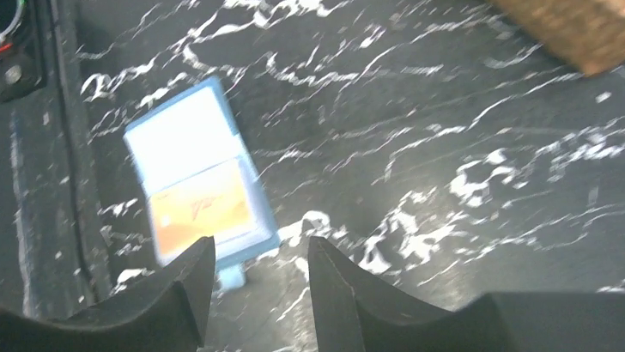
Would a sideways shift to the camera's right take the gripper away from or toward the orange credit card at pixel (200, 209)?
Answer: away from
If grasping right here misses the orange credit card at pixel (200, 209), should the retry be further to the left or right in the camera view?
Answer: left
